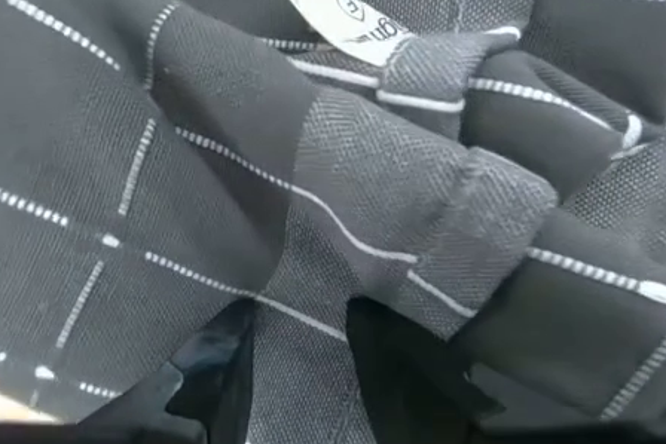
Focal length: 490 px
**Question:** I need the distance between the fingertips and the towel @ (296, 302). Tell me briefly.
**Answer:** Distance from the fingertips to the towel @ (296, 302): 0.5 cm.

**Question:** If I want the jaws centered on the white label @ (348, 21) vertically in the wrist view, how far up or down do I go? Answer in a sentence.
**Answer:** Relative to where the jaws point in the wrist view, the white label @ (348, 21) is 6.2 cm up.

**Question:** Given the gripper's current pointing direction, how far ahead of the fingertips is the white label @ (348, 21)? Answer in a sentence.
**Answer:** Along the gripper's pointing direction, the white label @ (348, 21) lies ahead of the fingertips by 1.5 cm.

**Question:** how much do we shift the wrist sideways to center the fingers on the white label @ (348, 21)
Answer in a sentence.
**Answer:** The side-to-side move that centers the gripper on the white label @ (348, 21) is 0.8 cm to the right.

